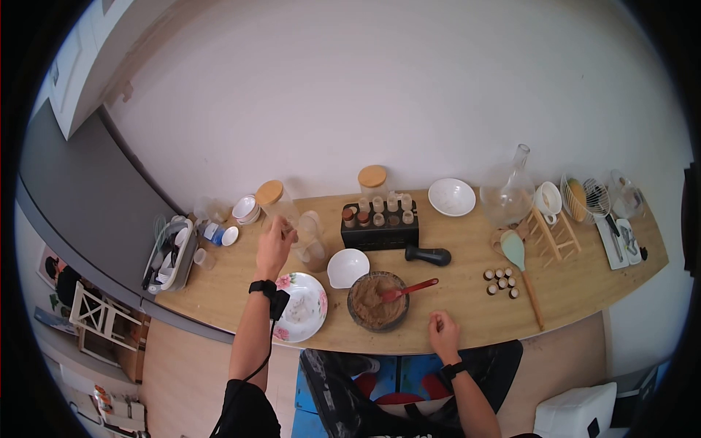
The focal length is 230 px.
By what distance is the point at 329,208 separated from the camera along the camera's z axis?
0.766 meters

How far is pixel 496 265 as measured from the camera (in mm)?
534

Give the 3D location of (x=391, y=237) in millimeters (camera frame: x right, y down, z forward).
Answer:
(91, 46, 611)

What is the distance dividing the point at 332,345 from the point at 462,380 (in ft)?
1.073

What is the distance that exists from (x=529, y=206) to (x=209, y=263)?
1.193m

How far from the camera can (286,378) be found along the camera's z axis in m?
0.997

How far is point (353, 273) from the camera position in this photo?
0.564m

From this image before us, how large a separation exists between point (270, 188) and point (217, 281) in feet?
1.346

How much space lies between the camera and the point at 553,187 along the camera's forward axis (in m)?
0.499

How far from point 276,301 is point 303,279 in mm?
183

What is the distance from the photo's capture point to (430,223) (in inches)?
27.00

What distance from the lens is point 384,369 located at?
0.889 metres

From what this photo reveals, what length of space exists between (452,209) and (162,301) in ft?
4.011

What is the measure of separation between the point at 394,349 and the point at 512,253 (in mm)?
416

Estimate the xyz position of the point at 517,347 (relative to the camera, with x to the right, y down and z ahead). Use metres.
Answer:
(0.473, 0.376, 0.459)

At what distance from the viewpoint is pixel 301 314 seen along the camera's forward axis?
0.561 m

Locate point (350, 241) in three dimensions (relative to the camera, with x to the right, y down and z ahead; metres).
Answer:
(-0.020, 0.059, 0.629)

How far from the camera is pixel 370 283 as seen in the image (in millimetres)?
502
